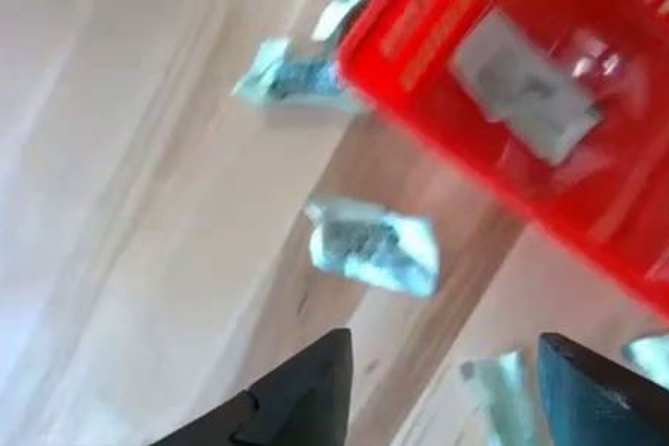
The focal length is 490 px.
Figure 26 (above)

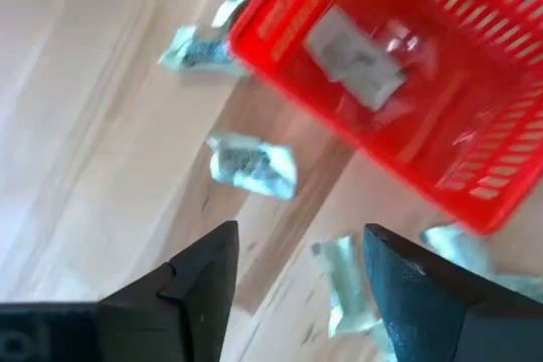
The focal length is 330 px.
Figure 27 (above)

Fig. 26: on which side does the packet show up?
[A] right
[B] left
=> A
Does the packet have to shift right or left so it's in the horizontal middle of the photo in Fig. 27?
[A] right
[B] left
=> B
